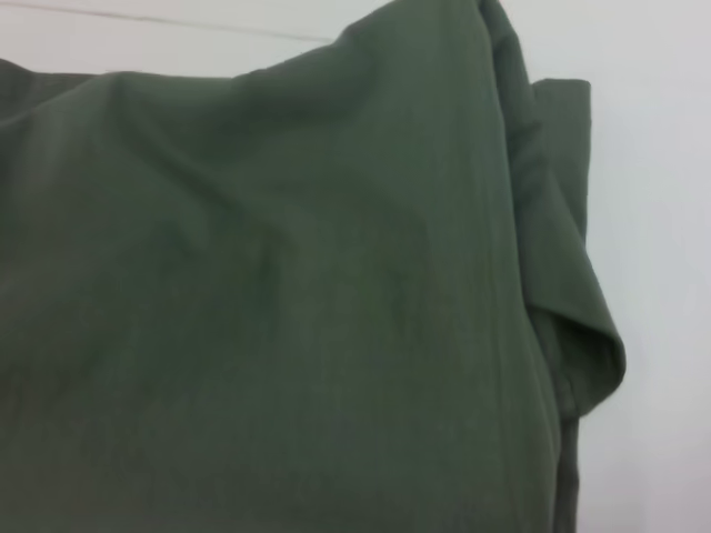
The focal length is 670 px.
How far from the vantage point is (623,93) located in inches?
11.63

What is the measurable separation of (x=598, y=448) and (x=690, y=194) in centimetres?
11.1

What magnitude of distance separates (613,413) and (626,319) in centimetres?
3.6

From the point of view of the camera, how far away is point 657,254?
24.9 cm

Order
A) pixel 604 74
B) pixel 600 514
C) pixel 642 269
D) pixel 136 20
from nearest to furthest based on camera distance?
pixel 600 514 → pixel 642 269 → pixel 604 74 → pixel 136 20

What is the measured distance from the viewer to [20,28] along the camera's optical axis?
37.7cm

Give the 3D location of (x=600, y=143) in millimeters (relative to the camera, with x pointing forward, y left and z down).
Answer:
(282, -99, -52)

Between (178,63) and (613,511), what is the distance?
280 mm

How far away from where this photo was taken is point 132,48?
354 mm

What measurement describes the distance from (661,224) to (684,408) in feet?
0.24

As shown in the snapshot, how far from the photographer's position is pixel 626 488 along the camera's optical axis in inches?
8.09

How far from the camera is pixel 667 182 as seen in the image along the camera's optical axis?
0.27 meters

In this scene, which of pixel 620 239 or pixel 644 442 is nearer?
pixel 644 442

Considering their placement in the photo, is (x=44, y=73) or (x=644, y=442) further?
(x=44, y=73)

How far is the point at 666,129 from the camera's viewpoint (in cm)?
28.1

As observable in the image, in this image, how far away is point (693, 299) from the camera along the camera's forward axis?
237 millimetres

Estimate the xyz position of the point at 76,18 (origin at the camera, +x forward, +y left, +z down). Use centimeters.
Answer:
(37.6, 15.9, -13.8)

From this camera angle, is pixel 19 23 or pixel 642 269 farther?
pixel 19 23

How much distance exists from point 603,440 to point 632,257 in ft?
0.24

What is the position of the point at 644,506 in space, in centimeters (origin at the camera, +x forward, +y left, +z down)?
(20.2, -8.4, 7.1)

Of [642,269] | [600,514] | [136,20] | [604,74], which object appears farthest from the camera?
[136,20]

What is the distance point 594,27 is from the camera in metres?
0.32

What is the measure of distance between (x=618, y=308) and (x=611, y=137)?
0.08 m
